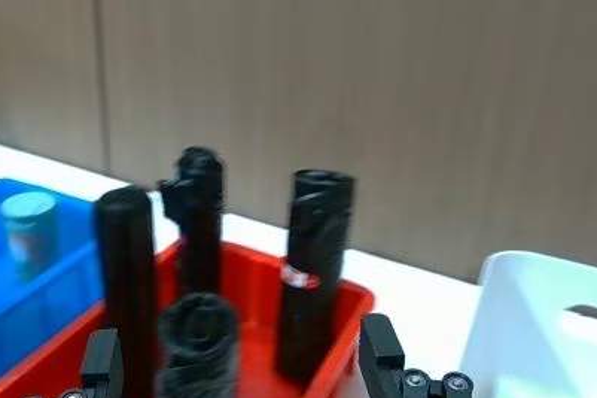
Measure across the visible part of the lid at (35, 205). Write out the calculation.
Actual size: about 4.8 cm
Opposite edges: (0, 210), (55, 203)
Size in the image = sqrt((55 - 0)^2 + (210 - 203)^2) = 55 px
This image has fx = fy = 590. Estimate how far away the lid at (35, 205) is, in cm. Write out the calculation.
Depth = focal length * actual size / size in the image = 590 * 4.8 / 55 = 51.5 cm
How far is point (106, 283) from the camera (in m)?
0.388
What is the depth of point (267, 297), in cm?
49.7
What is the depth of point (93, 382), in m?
0.145
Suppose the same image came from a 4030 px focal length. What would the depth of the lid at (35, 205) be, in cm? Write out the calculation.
Depth = focal length * actual size / size in the image = 4030 * 4.8 / 55 = 351.7 cm
